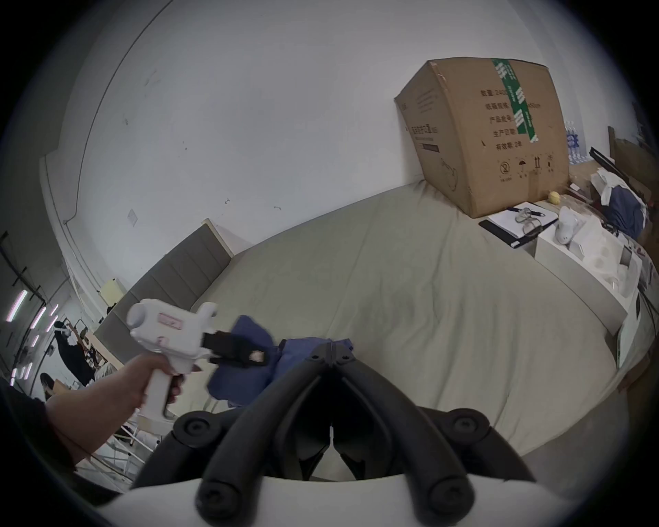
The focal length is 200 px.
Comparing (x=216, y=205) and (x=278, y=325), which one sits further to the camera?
(x=216, y=205)

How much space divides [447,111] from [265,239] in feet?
4.33

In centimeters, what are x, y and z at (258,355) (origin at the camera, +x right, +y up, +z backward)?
(-12.2, -15.9, -30.0)

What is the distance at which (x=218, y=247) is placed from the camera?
1381mm

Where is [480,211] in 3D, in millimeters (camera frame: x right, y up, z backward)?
(481, 168, -488)

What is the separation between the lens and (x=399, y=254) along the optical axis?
1.762 ft

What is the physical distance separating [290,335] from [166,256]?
3.485ft

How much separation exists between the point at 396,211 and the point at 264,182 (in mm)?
847

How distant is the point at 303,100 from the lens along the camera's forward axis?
836 millimetres

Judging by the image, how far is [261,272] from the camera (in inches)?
35.11

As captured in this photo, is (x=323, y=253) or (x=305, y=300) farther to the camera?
(x=323, y=253)

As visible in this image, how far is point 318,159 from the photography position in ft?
3.40

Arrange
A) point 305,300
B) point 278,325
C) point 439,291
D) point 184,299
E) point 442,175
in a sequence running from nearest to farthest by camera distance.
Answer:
point 439,291 < point 278,325 < point 305,300 < point 442,175 < point 184,299

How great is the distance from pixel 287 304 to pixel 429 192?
782mm

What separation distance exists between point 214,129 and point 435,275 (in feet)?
4.82

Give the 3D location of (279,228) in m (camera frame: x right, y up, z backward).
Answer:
(-0.346, 0.249, -1.330)

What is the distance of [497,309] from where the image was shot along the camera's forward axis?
0.27 meters

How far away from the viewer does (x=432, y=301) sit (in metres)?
0.36

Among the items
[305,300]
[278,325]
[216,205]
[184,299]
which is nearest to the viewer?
[278,325]

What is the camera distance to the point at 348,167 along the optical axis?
3.427 ft

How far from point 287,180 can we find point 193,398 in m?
1.18

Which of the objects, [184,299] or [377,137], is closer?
[377,137]

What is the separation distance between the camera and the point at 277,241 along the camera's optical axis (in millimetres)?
1182
